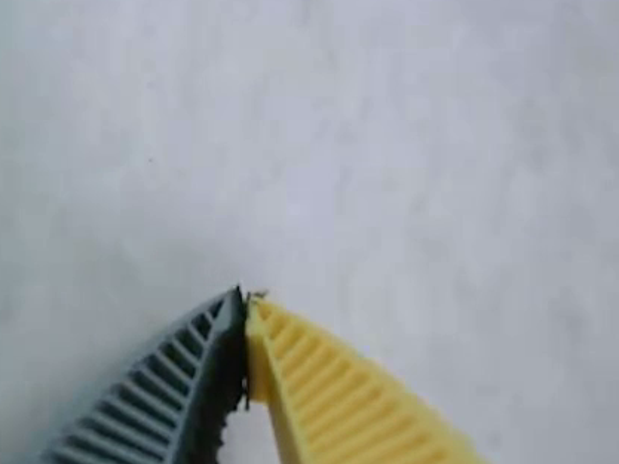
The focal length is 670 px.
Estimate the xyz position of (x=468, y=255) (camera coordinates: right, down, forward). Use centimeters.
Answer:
(3.4, 0.5, 14.5)

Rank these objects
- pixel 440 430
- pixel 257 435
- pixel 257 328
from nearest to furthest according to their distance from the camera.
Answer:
pixel 440 430 → pixel 257 328 → pixel 257 435

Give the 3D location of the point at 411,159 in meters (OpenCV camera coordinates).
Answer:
(0.023, -0.016, 0.148)

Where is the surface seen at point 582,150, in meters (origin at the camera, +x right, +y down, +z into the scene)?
(0.060, -0.018, 0.149)

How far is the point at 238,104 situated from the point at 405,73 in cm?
3.9

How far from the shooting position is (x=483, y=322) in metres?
0.14

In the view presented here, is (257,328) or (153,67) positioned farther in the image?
(153,67)

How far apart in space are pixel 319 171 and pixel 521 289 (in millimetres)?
50

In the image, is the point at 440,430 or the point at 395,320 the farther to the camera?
the point at 395,320

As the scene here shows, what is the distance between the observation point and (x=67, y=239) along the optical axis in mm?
143

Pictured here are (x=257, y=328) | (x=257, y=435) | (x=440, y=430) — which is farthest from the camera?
(x=257, y=435)

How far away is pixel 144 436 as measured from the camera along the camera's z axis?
0.09 meters

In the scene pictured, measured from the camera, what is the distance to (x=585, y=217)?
0.15 metres

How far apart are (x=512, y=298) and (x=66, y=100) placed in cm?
10.7

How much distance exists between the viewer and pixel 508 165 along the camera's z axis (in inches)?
5.82

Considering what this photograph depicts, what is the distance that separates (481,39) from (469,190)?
3.5 cm

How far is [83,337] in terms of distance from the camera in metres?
0.14

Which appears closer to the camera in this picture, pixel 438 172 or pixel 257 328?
pixel 257 328

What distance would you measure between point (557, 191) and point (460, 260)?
26 millimetres

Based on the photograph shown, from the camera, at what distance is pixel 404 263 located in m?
0.14

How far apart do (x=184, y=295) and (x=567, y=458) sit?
8.5cm

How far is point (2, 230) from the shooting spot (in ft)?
0.47

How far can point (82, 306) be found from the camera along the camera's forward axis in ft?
0.46
